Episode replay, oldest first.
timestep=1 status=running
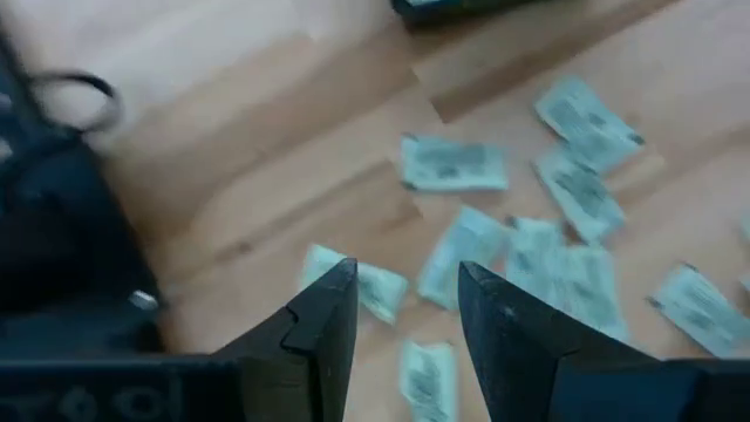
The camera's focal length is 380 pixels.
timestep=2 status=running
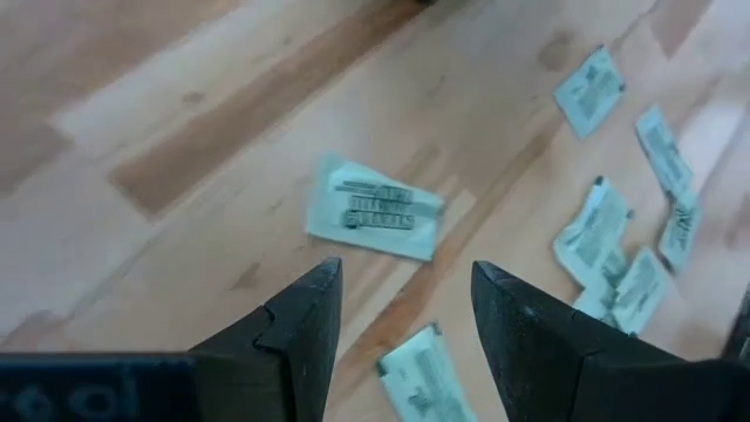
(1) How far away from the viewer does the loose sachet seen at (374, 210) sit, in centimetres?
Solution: 16.7 cm
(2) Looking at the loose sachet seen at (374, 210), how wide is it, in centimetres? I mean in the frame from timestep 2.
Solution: 3.3 cm
